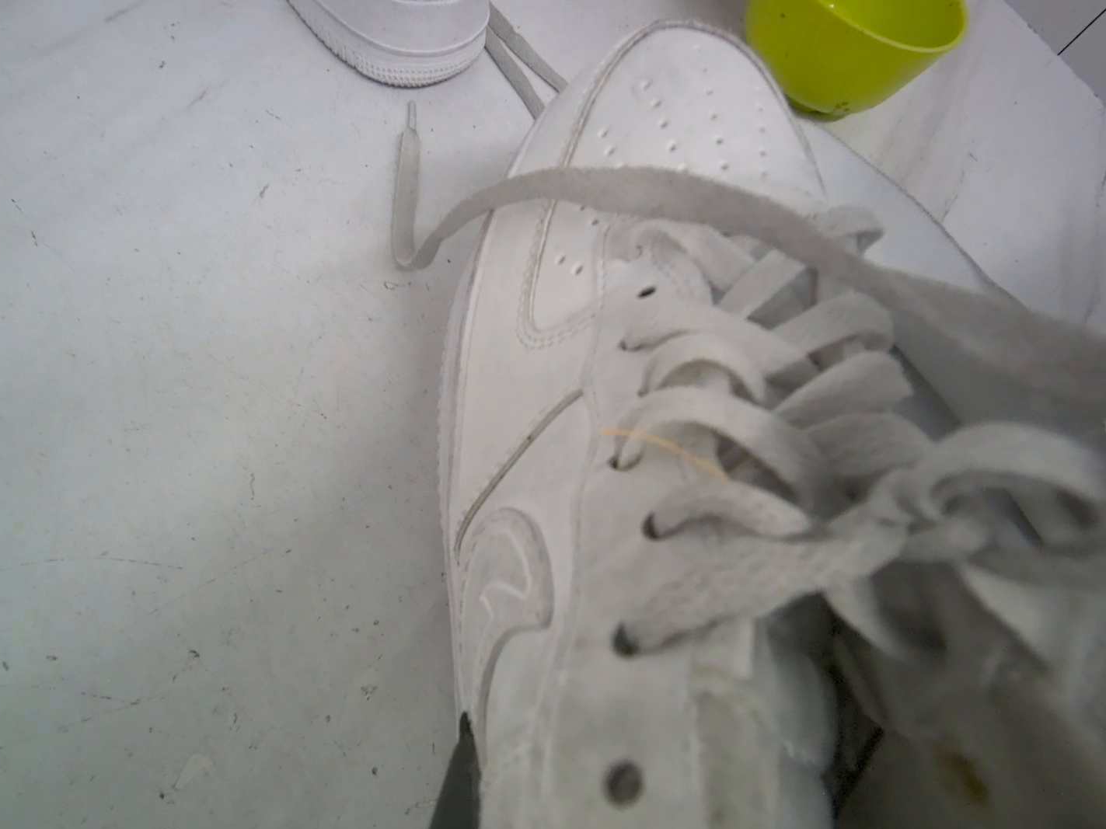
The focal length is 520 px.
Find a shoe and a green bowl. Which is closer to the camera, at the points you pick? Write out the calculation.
Shoe: pixel (407, 43), depth: about 21.6 cm
Green bowl: pixel (842, 50), depth: about 25.7 cm
Depths: 21.6 < 25.7
Answer: shoe
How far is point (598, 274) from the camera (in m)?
0.10
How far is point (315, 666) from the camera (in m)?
0.15
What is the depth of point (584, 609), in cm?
6.8
